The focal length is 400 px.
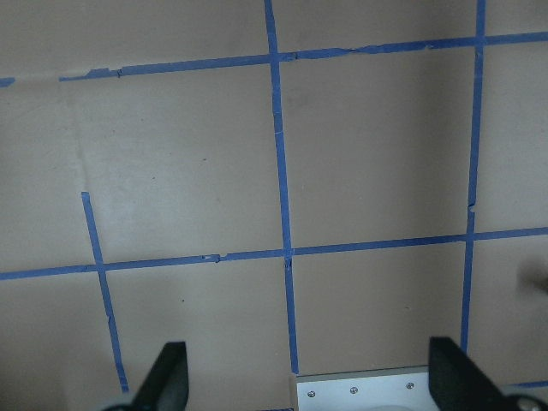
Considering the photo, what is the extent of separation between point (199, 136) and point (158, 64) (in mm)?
92

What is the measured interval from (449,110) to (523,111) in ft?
0.302

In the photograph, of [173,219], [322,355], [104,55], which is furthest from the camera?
[322,355]

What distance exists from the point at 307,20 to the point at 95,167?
307mm

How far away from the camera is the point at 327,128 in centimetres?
47.9

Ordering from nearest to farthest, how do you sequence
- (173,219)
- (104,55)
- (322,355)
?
1. (104,55)
2. (173,219)
3. (322,355)

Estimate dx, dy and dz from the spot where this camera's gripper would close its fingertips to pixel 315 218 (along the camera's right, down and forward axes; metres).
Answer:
(0.036, -0.040, 0.349)

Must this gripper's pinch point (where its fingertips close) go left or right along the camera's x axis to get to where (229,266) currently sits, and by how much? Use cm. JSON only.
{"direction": "left", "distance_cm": 7.7}

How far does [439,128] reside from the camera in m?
0.482

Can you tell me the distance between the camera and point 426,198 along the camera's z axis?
1.657 ft

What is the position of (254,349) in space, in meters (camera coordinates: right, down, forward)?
(-0.034, 0.207, 0.558)

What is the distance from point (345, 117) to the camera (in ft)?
1.562

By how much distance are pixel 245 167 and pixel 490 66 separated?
12.35 inches

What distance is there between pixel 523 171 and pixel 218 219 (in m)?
0.391

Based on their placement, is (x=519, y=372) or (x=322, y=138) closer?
(x=322, y=138)

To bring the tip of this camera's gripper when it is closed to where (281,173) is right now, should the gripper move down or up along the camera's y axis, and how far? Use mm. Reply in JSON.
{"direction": "up", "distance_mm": 97}

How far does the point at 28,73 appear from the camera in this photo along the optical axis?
1.495 feet

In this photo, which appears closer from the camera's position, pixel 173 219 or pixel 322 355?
pixel 173 219

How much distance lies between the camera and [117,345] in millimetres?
552

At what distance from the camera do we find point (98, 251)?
514 mm

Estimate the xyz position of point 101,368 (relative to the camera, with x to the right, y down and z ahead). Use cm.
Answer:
(-25.2, 23.6, 56.1)

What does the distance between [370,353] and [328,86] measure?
371mm

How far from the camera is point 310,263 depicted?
525 mm

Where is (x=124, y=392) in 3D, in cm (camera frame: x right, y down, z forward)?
(-22.4, 27.5, 57.3)

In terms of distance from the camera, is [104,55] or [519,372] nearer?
[104,55]

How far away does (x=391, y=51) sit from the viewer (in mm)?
457

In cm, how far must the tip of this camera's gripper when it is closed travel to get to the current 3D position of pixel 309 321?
40.3
